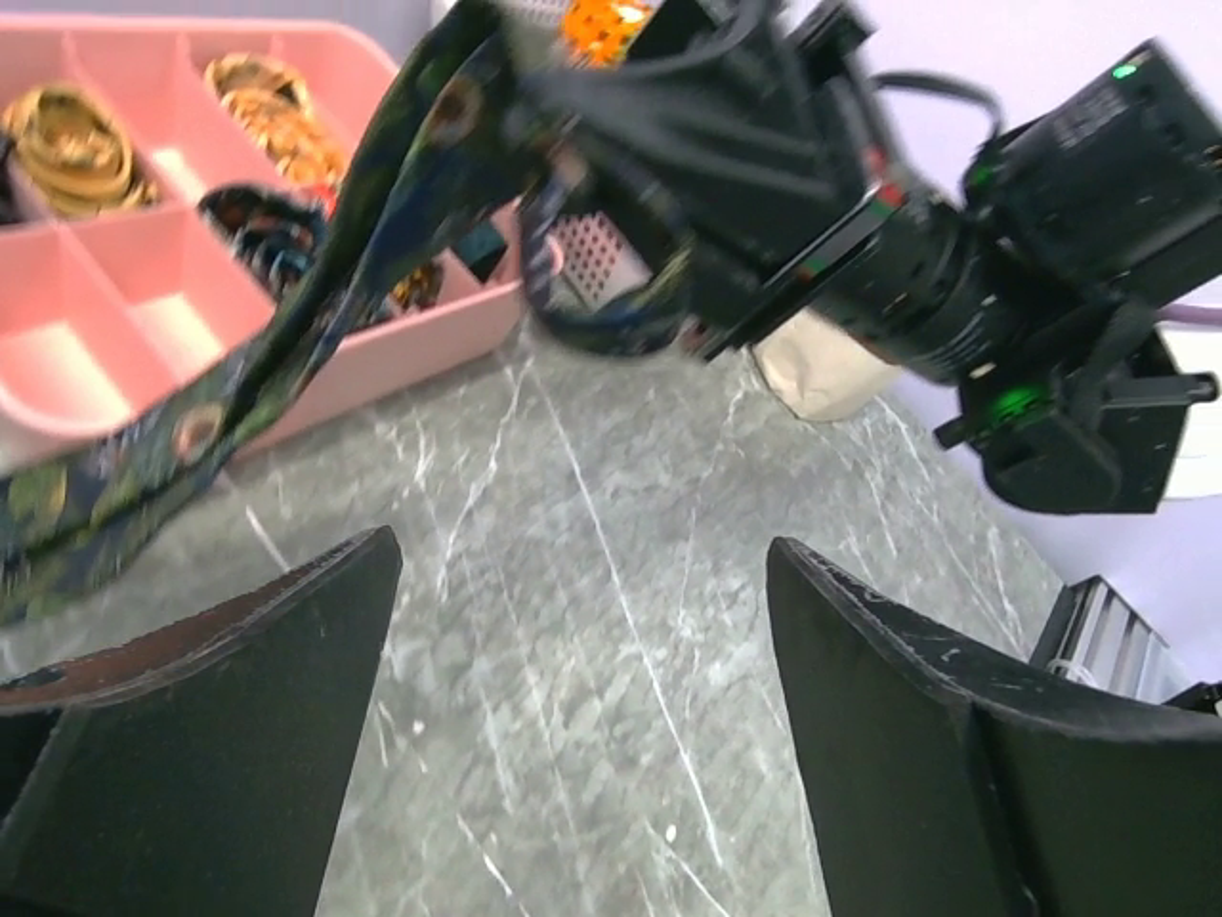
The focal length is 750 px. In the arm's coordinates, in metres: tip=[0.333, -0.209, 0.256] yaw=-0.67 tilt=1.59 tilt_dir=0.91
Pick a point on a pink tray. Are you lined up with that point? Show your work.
Pink tray: at (121, 304)
Going straight down, the gripper lands at: (339, 835)
Gap right in the image ≈ -0.154 m
Gap up in the image ≈ 0.175 m
Image right, in the arm's axes = (cos(yaw), sin(yaw)) = (cos(-0.67), sin(-0.67)) = (0.784, -0.621)
Image up, in the arm's axes = (-sin(yaw), cos(yaw)) = (0.621, 0.784)
Move = gap right × image right + gap up × image up = -0.154 × (0.784, -0.621) + 0.175 × (0.621, 0.784) = (-0.012, 0.233) m
Goal = tip + move = (0.333, -0.209) + (-0.012, 0.233) = (0.321, 0.024) m
Distance to move = √((-0.012)² + 0.233²) = 0.233 m
Lined up (within 0.02 m)? 0.233 ≥ 0.02, so no
